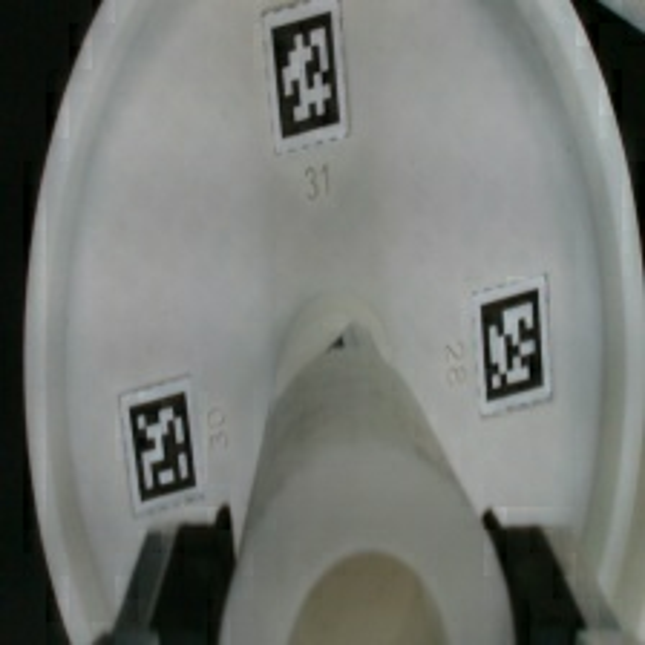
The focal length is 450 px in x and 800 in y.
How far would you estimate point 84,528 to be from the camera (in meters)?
0.164

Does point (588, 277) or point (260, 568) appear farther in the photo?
point (588, 277)

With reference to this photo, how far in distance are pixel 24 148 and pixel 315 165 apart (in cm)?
9.9

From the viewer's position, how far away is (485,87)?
0.152m

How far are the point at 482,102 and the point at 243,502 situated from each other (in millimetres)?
114

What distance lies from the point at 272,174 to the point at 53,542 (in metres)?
0.101

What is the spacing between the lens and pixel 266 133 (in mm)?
153

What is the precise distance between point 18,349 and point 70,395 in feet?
0.075

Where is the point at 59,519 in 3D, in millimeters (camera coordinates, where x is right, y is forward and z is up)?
(-90, 154, -38)

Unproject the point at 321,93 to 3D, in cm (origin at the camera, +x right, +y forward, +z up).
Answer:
(-0.2, 15.2, 4.2)

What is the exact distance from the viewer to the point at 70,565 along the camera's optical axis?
0.156 meters

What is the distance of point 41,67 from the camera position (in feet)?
0.501

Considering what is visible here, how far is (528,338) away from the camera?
0.529ft

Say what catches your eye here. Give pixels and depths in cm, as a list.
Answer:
- post [361, 476]: 6.6 cm
- disc [318, 231]: 15.7 cm

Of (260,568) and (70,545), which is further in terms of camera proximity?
(70,545)

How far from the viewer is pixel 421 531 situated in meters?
0.066

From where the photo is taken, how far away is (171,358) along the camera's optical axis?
16.0cm
